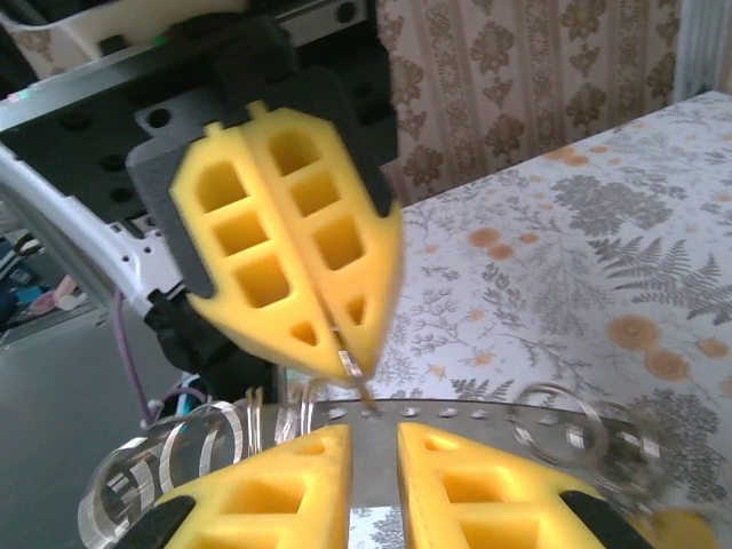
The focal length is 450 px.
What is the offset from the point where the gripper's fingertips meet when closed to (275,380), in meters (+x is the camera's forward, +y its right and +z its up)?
(0.374, -0.100, -0.075)

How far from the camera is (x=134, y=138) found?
11.6 cm

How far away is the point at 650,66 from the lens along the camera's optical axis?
0.711m

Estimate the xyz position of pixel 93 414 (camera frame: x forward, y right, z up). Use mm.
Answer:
(528, -330, -168)

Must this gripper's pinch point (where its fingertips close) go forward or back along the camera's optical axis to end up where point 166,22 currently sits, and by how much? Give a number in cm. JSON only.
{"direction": "forward", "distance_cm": 2.3}

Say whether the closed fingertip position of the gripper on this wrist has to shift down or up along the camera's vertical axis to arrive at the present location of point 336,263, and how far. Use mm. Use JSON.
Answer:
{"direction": "up", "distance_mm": 38}

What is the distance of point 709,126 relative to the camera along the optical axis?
599 mm

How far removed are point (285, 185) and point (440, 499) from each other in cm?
7.0

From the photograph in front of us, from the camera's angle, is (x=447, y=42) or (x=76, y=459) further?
(x=447, y=42)

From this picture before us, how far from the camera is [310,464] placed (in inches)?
2.84

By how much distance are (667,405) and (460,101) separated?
0.514 metres

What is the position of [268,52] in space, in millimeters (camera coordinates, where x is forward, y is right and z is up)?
(105, -24, 53)

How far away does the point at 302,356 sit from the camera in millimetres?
96

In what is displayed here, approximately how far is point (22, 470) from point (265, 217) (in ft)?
1.912

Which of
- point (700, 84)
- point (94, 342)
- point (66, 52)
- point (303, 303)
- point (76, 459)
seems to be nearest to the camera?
point (303, 303)

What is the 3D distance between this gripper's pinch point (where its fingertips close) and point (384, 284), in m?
0.034

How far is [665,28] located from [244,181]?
83.8cm

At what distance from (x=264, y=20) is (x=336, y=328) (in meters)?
0.078

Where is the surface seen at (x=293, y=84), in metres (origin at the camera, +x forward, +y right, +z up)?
(0.103, -0.018, 0.044)

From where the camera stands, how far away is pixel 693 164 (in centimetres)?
54.5

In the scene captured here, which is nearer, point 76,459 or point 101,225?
point 101,225

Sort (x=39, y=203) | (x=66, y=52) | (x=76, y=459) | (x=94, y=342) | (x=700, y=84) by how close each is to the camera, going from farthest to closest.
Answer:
(x=700, y=84) → (x=94, y=342) → (x=66, y=52) → (x=76, y=459) → (x=39, y=203)

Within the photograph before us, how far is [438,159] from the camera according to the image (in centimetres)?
73.1

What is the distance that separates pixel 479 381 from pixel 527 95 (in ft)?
1.661

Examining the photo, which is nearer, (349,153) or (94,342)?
(349,153)

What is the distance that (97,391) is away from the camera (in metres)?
0.559

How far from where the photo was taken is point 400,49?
0.628 metres
